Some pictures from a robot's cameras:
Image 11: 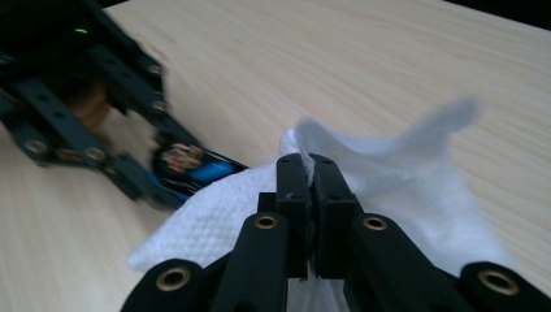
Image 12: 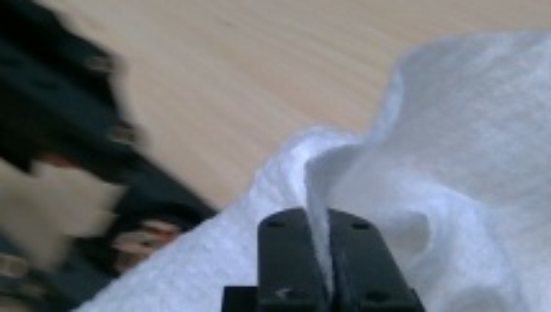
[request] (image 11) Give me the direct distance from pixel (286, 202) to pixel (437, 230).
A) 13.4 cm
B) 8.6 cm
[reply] A
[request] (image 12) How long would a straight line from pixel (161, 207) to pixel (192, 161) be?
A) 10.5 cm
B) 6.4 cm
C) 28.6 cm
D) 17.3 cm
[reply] A
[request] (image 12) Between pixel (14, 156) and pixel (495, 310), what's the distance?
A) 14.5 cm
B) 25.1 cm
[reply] A
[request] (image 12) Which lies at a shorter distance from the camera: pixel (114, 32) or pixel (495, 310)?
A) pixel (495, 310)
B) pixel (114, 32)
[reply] A
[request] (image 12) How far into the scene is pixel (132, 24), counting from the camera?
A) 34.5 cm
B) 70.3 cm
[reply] A
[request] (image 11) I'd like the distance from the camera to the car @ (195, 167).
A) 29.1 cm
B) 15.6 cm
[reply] B
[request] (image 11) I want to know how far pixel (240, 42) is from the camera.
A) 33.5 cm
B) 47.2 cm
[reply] A
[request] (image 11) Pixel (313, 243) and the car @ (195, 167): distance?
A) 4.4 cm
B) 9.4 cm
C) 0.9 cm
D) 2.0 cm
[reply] B
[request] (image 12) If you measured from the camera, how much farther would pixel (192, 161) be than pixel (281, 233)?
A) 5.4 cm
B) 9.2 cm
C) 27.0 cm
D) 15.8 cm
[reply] D
